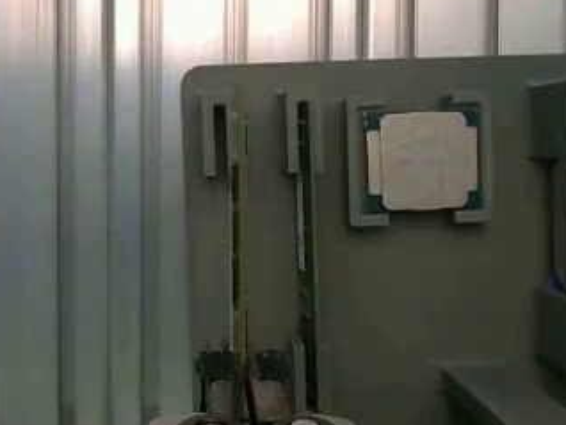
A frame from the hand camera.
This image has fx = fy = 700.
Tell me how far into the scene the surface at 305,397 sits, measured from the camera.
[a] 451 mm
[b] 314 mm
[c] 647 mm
b
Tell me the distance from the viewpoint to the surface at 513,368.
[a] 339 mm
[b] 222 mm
a
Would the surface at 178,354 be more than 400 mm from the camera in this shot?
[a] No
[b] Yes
a
